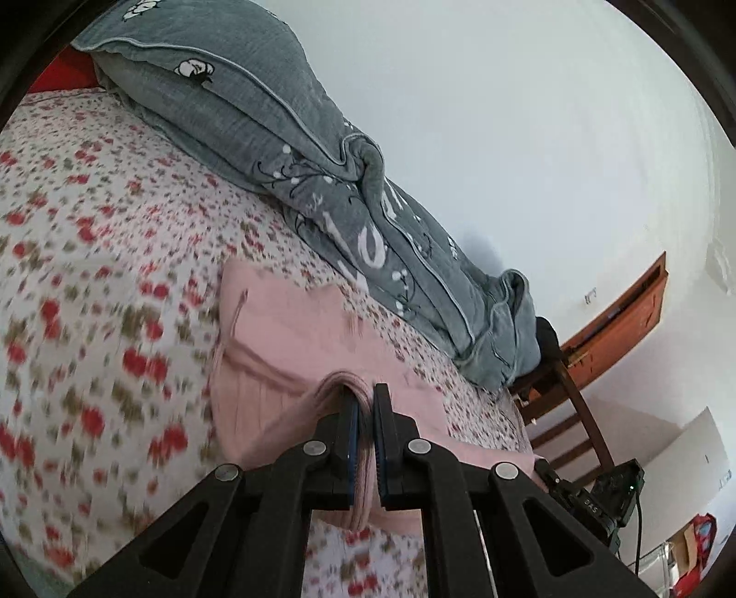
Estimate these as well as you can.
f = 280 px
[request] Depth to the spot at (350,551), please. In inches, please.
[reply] 8.1
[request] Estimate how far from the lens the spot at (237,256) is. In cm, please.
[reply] 35.5
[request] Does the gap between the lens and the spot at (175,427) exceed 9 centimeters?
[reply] yes
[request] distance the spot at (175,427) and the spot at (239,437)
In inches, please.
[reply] 2.1
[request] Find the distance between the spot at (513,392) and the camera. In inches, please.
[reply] 39.8
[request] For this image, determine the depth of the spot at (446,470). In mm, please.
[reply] 67
